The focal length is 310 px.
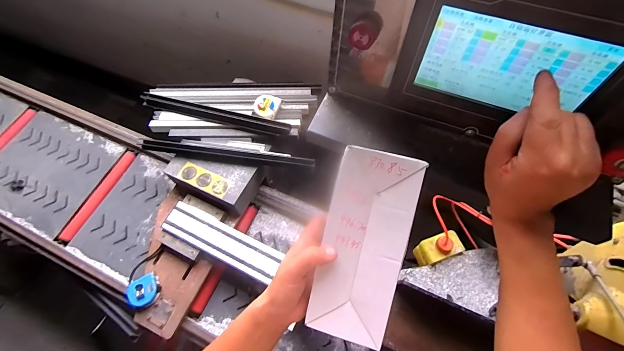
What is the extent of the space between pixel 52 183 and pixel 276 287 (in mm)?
960

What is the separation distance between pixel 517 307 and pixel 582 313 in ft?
0.79

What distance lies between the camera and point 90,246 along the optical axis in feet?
2.79

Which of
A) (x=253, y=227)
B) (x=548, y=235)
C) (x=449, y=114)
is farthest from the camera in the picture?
(x=253, y=227)

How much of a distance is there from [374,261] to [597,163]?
0.732ft

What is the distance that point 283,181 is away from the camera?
40.76 inches

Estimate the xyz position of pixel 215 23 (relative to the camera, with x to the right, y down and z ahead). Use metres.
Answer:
(-0.342, -0.538, 1.082)

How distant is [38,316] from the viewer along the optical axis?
1490mm

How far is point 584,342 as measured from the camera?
0.47m

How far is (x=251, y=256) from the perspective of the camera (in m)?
0.71

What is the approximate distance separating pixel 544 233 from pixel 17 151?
1.39 meters

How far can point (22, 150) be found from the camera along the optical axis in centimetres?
100.2

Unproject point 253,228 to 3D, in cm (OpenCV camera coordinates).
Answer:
(-16.2, 14.5, 84.0)

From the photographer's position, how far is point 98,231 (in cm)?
86.7

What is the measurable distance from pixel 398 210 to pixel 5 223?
1154 millimetres

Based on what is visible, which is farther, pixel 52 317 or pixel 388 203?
pixel 52 317

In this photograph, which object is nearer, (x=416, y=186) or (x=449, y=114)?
(x=416, y=186)

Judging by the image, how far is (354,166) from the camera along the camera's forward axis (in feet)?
1.14

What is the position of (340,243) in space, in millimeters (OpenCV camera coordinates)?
(34, 79, 357)

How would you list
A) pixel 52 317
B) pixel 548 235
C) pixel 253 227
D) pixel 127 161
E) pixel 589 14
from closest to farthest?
pixel 589 14, pixel 548 235, pixel 253 227, pixel 127 161, pixel 52 317

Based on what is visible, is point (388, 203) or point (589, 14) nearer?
point (589, 14)

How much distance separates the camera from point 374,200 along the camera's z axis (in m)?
0.34

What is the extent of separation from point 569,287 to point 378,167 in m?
0.47
